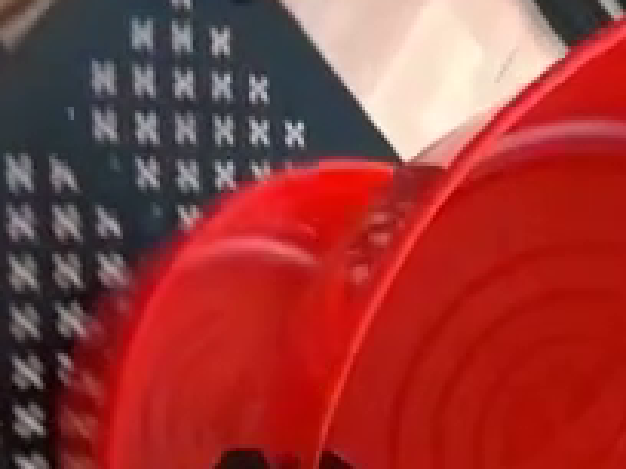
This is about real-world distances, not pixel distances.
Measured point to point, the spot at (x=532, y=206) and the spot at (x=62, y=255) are 12 centimetres apart.
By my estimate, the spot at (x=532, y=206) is 15 centimetres from the camera.
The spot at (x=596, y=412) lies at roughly 16 centimetres from the camera.
